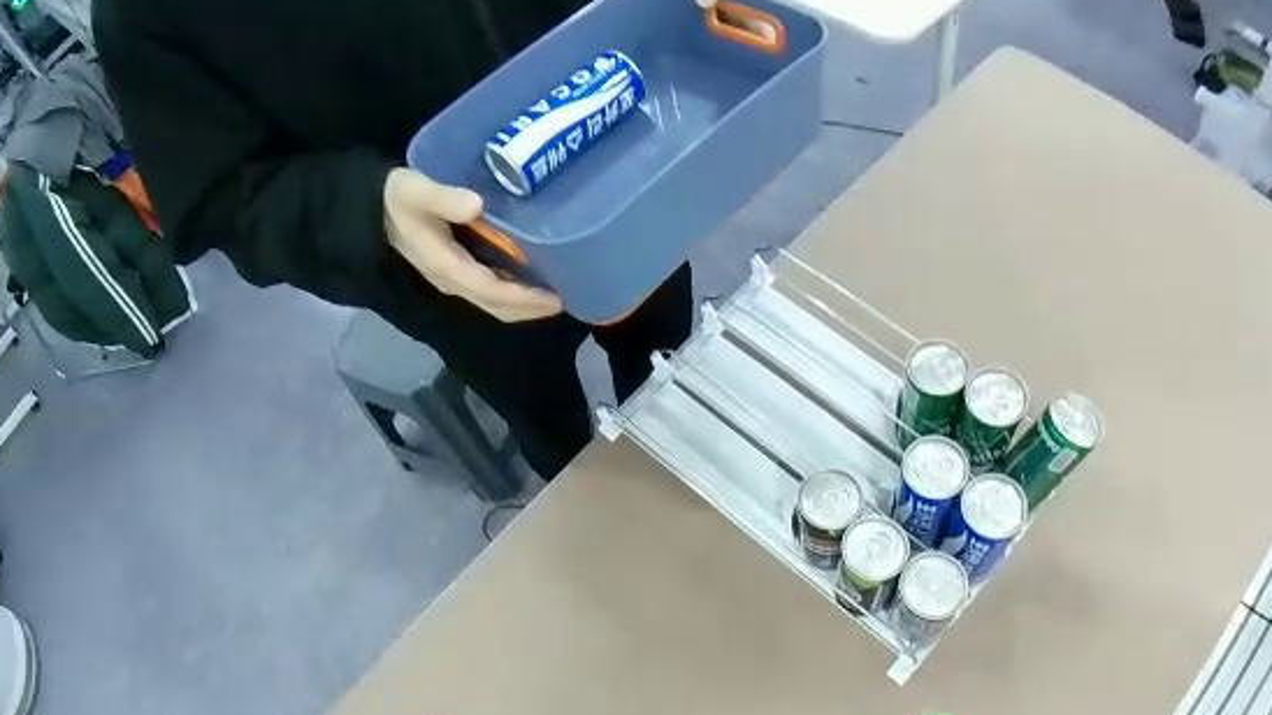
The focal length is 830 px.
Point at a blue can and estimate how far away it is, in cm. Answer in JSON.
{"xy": [936, 465], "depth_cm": 61.8}
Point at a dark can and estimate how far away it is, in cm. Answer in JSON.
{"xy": [1064, 437], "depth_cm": 60.3}
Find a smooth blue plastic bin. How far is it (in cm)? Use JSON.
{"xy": [683, 168], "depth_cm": 50.0}
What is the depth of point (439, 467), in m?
1.847
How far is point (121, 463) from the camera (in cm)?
199.7
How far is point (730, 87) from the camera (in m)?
0.629
